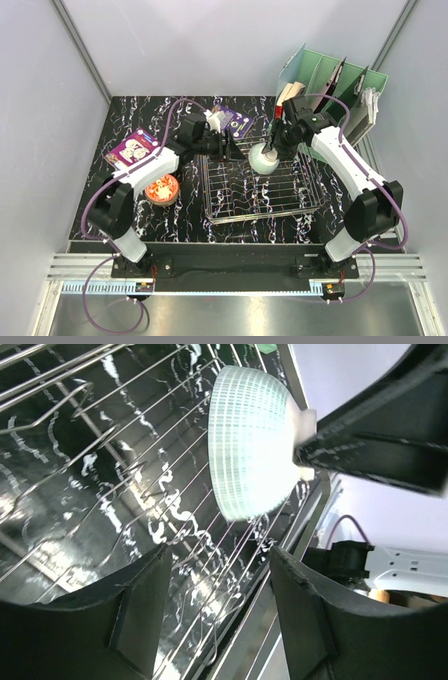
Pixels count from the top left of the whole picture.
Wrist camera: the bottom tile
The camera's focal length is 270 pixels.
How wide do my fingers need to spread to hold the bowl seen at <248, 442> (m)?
Approx. 0.056 metres.
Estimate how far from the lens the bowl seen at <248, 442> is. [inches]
Approx. 6.1 inches.
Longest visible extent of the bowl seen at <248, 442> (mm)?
Approx. 93 millimetres.
